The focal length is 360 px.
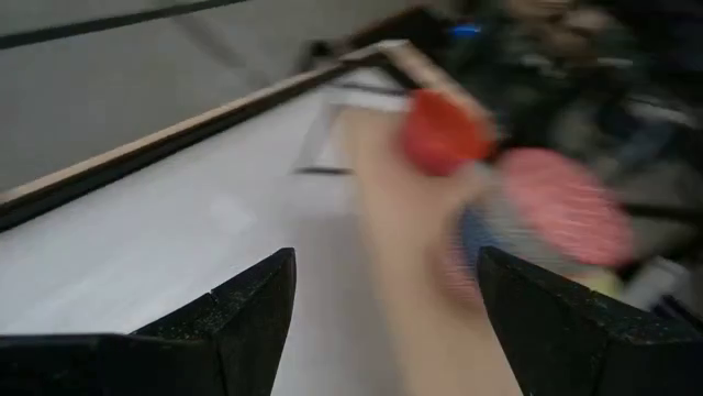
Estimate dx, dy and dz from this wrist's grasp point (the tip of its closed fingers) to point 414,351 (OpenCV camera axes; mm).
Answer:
(41, 110, 196)

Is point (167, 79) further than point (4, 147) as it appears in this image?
Yes

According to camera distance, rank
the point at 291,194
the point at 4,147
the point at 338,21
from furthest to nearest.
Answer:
the point at 338,21
the point at 4,147
the point at 291,194

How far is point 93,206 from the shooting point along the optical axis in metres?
0.408

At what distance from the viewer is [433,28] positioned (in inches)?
89.50

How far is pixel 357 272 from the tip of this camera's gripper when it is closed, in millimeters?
404

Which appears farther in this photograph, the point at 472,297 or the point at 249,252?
the point at 249,252

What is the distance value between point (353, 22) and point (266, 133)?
7.156 feet

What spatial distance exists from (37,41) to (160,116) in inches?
21.38

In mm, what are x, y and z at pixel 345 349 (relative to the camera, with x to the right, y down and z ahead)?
(-12, 181, 436)

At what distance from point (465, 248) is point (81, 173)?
43.2 centimetres

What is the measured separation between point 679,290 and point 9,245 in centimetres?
114.2

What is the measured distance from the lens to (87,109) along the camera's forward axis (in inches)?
50.92

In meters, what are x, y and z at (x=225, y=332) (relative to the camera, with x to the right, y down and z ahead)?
(-0.022, 0.023, 0.061)

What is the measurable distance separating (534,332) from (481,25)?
2203mm

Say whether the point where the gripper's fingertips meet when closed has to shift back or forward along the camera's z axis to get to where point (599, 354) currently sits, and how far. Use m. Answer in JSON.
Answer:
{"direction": "back", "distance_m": 0.049}

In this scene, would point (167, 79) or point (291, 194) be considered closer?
point (291, 194)

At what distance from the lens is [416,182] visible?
431 millimetres

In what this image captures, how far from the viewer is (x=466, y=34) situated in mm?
1946

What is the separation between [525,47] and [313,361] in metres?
2.036

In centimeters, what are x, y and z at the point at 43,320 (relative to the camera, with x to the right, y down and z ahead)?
(-29.6, 11.3, 33.4)

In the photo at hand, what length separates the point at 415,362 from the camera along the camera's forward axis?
0.985ft

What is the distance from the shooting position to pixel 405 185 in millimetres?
419

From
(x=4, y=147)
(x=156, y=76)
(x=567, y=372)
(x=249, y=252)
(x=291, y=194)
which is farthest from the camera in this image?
(x=156, y=76)

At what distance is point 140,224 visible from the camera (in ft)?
1.374

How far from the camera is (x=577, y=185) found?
318 millimetres

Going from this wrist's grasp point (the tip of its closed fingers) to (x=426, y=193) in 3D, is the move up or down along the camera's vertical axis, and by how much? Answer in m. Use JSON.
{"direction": "up", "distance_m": 0.030}
